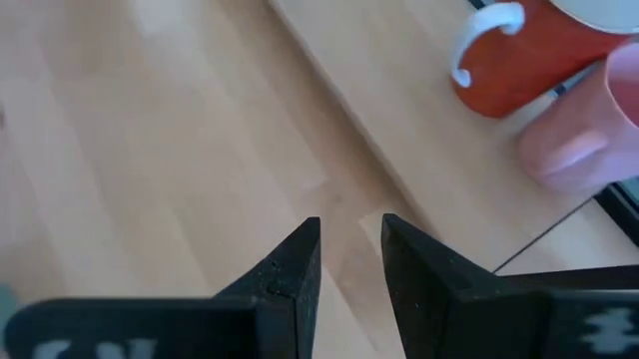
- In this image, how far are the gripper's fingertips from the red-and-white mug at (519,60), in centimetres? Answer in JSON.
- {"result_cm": 22.3}
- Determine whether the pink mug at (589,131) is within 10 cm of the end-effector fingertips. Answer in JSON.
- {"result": false}
